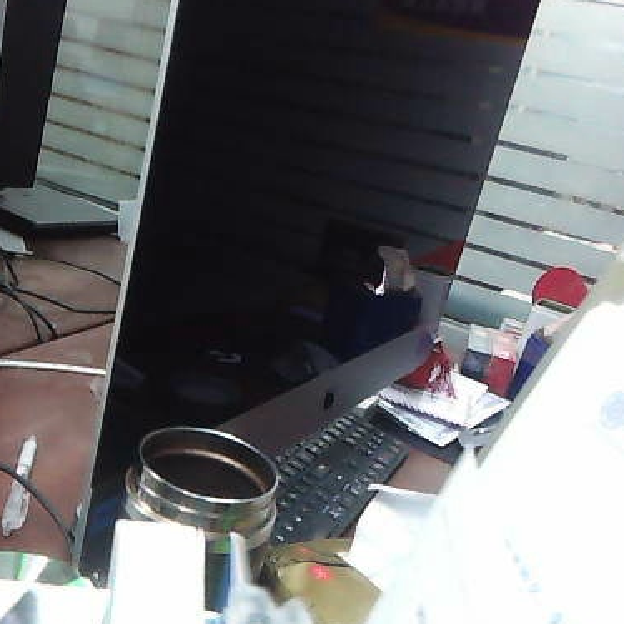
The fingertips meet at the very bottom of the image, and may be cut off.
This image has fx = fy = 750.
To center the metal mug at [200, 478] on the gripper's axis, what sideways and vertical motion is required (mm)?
right by 1 millimetre and down by 195 millimetres
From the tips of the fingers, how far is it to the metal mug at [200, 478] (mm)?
316 millimetres
